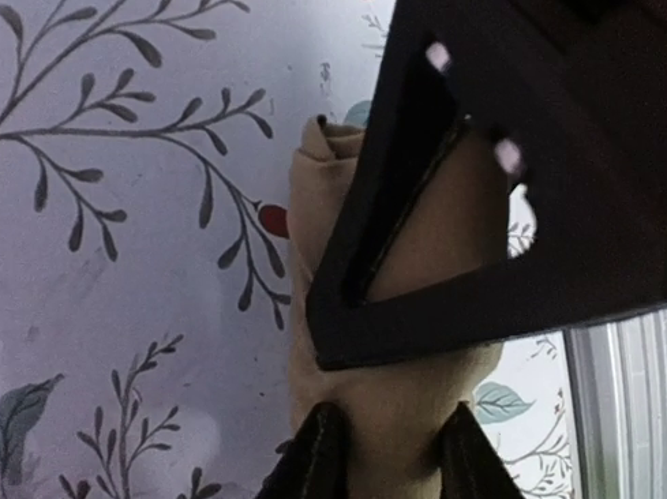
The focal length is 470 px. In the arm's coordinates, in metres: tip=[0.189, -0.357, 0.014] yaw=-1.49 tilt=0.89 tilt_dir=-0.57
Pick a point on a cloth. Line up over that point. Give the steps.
Cloth: at (398, 405)
Spot straight below the gripper: (389, 422)
Gap right in the picture ≈ -0.005 m
Gap up in the picture ≈ 0.006 m
Picture right, in the arm's axes = (cos(yaw), sin(yaw)) = (cos(-1.49), sin(-1.49)) = (0.081, -0.997)
Picture up, in the arm's axes = (-sin(yaw), cos(yaw)) = (0.997, 0.081)
Move = gap right * picture right + gap up * picture up = -0.005 * (0.081, -0.997) + 0.006 * (0.997, 0.081) = (0.006, 0.005) m
Target = tip + move = (0.189, -0.357) + (0.006, 0.005) = (0.195, -0.352) m
Distance to move = sqrt(0.006^2 + 0.005^2) = 0.008 m
Lined up already (within 0.02 m)? 0.008 < 0.02, so yes
